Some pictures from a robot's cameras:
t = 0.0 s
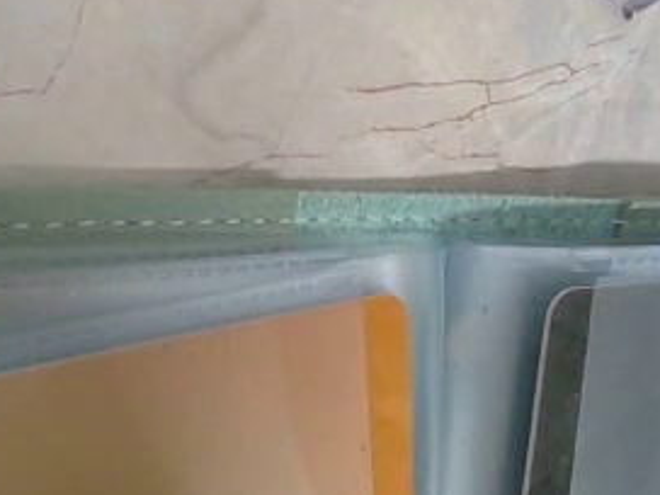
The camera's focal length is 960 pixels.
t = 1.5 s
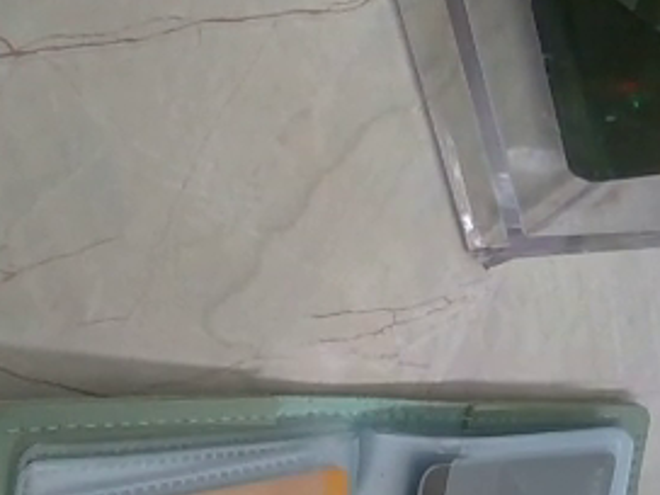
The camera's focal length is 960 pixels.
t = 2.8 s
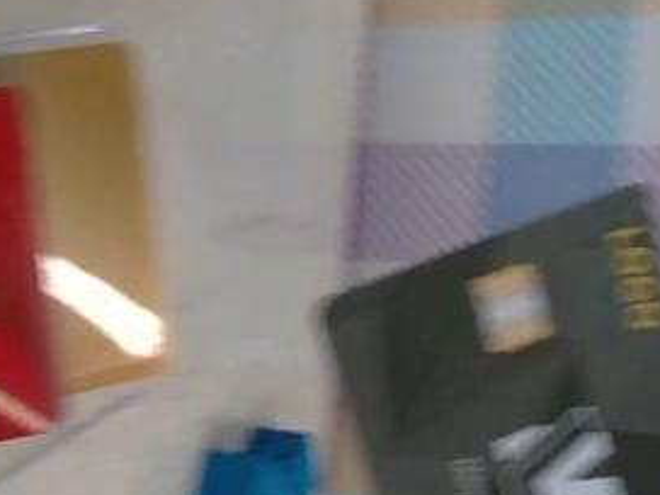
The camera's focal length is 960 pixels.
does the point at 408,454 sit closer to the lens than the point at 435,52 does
Yes
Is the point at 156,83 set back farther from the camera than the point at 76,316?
Yes
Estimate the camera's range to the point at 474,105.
Approx. 0.716 m
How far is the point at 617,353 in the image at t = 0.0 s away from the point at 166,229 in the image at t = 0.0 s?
Approx. 0.055 m
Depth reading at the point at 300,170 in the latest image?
Approx. 0.561 m
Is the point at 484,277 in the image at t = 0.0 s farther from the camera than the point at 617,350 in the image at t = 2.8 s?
No
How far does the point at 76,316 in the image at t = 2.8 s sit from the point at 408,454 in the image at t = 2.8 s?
Approx. 0.135 m
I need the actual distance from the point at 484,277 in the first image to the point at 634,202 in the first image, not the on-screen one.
Approx. 0.030 m
